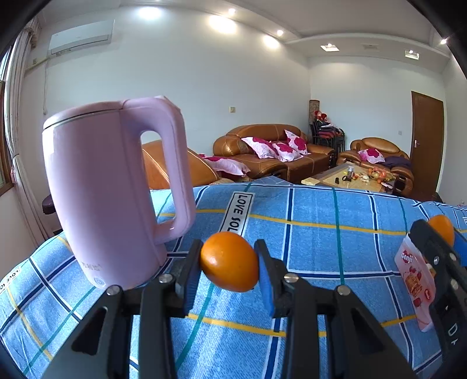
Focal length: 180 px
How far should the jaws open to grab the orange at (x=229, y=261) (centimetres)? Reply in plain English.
For the orange at (x=229, y=261), the width is 3.4 centimetres.
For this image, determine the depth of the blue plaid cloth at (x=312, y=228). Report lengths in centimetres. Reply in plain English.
From where the picture was taken, the blue plaid cloth at (x=312, y=228) is about 23.7 centimetres away.
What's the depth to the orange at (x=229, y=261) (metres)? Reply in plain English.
The estimated depth of the orange at (x=229, y=261) from the camera is 0.095 metres.
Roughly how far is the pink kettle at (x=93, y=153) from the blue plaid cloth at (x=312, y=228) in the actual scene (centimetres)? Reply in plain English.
The blue plaid cloth at (x=312, y=228) lies at a distance from the pink kettle at (x=93, y=153) of about 28.2 centimetres.
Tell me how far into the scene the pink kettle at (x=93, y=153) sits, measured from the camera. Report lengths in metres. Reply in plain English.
In this image, the depth of the pink kettle at (x=93, y=153) is roughly 0.124 metres.
